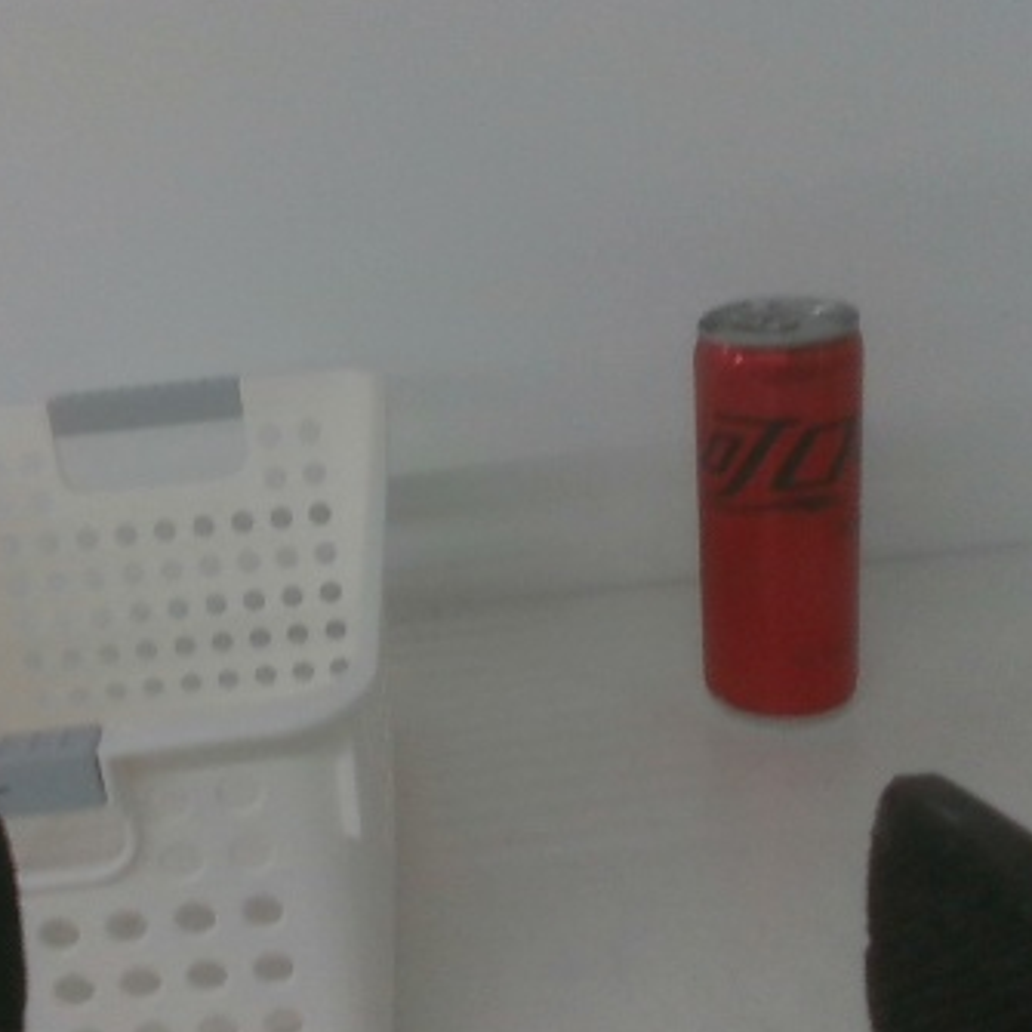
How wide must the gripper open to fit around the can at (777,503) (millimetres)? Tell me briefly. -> The can at (777,503) measures 53 millimetres across.
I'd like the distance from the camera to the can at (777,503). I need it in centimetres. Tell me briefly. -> From where the picture was taken, the can at (777,503) is about 46.6 centimetres away.
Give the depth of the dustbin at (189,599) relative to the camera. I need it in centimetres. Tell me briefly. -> The camera sees the dustbin at (189,599) at a depth of 54.4 centimetres.
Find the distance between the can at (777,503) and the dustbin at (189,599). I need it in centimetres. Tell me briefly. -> From the can at (777,503) to the dustbin at (189,599) it is 22.6 centimetres.
